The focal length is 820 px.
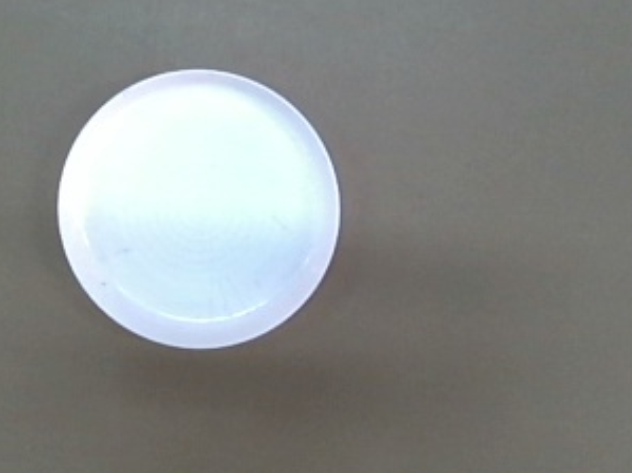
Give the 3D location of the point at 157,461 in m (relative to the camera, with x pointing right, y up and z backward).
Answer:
(-0.114, -0.161, -0.577)

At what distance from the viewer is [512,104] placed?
1.806 feet

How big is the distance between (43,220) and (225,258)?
126 millimetres

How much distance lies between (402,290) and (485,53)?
0.165m

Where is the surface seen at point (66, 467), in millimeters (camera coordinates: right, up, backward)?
(-179, -167, -573)

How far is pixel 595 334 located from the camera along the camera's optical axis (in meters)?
0.583

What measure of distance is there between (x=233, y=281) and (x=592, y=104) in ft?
0.863

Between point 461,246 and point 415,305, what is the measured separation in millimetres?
51

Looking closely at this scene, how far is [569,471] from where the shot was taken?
23.63 inches

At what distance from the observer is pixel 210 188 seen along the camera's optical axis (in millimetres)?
537

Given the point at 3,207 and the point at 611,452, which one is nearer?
the point at 3,207

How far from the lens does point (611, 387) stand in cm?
59.1

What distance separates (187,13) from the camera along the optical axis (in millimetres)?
523

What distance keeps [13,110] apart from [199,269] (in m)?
0.163

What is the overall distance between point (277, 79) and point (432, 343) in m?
0.209

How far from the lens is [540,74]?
0.548m

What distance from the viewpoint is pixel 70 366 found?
1.836 ft

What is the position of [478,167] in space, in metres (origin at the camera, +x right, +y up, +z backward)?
(0.106, 0.045, -0.556)

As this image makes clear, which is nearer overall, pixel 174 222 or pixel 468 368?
pixel 174 222

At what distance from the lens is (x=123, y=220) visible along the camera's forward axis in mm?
536

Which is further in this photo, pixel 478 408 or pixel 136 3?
pixel 478 408
